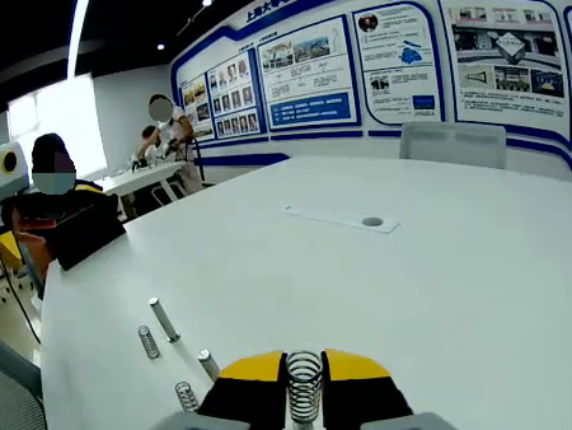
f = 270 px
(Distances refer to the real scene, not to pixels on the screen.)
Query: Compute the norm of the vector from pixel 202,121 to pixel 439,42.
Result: about 3.51 m
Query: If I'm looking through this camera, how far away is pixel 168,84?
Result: about 4.35 m
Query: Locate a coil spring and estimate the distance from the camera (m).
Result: 303,388, 0.10 m
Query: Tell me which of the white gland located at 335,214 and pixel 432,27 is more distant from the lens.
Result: white gland not visible
